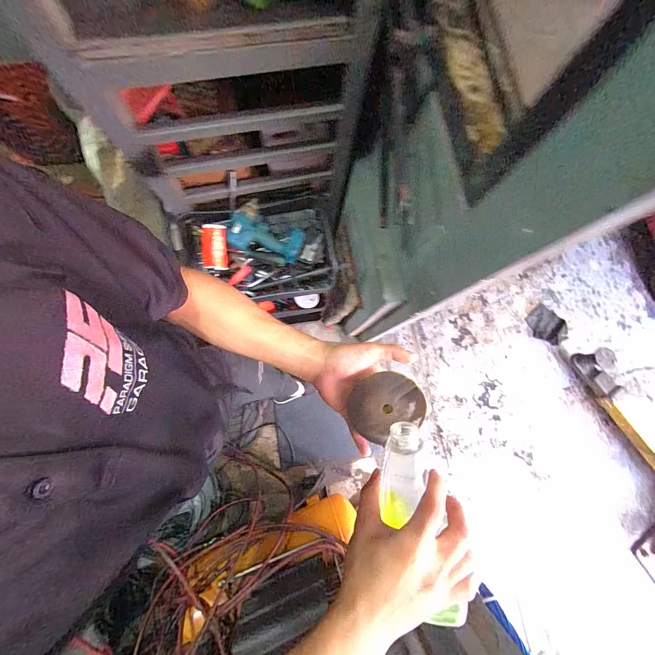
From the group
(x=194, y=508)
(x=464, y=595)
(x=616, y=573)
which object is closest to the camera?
(x=464, y=595)

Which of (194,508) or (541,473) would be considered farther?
(541,473)

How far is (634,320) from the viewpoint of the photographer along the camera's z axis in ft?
4.92

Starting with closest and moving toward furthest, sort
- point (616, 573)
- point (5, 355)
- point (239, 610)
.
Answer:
1. point (5, 355)
2. point (239, 610)
3. point (616, 573)

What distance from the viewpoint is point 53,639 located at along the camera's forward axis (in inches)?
7.86

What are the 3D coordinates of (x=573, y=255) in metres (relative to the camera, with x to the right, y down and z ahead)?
(1.306, -0.381, 1.516)

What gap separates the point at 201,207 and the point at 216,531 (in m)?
1.15

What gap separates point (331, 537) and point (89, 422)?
94.3 cm

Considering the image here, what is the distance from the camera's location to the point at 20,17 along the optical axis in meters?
0.36

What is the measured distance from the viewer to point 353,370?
1.217ft

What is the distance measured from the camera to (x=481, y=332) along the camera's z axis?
57.75 inches

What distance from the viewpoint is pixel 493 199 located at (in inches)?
15.21

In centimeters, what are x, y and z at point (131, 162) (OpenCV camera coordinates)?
(-44.1, -37.2, 64.2)

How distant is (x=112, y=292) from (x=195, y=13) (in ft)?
1.49

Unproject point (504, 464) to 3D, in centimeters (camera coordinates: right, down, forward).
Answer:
(84.7, 65.5, 136.3)

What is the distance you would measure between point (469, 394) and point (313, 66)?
4.612ft

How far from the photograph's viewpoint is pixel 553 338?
57.65 inches

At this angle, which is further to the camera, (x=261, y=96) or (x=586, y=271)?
(x=586, y=271)

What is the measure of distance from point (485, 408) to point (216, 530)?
51.17 inches

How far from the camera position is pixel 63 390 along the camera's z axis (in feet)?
0.63

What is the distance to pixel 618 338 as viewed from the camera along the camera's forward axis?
148.4cm

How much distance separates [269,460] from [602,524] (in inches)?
63.21

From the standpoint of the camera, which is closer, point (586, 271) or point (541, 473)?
point (541, 473)
